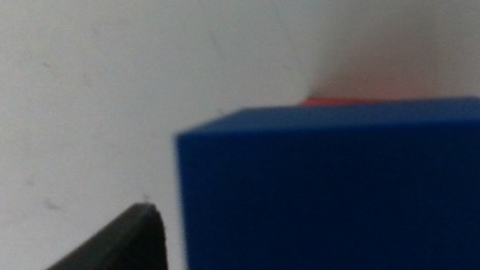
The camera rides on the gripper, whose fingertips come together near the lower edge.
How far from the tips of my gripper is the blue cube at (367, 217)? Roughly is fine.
1 cm
